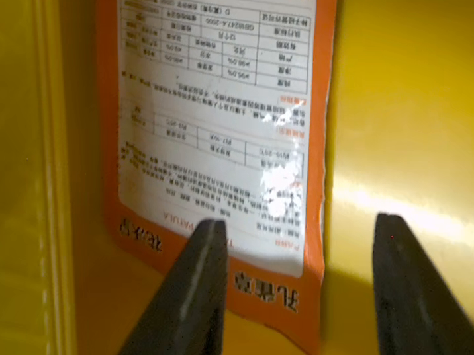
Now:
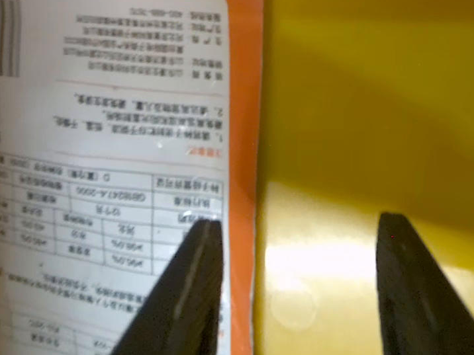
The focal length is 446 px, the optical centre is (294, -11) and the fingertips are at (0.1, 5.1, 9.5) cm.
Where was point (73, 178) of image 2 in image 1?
[204, 12]
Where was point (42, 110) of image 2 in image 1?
out of view
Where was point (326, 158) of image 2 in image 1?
out of view
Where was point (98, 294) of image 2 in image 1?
[216, 99]
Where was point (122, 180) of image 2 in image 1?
[238, 14]
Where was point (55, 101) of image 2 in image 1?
out of view
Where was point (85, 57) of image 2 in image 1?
out of view
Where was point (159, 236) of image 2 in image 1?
[262, 56]
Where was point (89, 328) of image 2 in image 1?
[207, 125]
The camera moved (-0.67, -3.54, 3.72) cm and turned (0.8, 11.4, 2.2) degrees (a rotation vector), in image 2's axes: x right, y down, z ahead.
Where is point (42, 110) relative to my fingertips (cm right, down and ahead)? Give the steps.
Same point in image 1: out of view, so can't triangulate
Depth by eye ≈ 12.5 cm
Right of the camera ≈ -7.1 cm
Down from the camera ≈ 3.2 cm
Offset = (right, down, depth) - fingertips = (-7.1, 3.2, 12.5) - (0.1, 5.1, 9.5) = (-7.2, -1.9, 3.0) cm
Between the fingers? no
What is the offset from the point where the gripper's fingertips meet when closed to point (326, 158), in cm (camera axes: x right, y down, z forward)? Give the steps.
Same point in image 1: out of view, so can't triangulate
Depth by eye ≈ 11.2 cm
Right of the camera ≈ 0.8 cm
Down from the camera ≈ 4.0 cm
Offset = (right, down, depth) - fingertips = (0.8, 4.0, 11.2) - (0.1, 5.1, 9.5) = (0.7, -1.1, 1.7) cm
Between the fingers? no
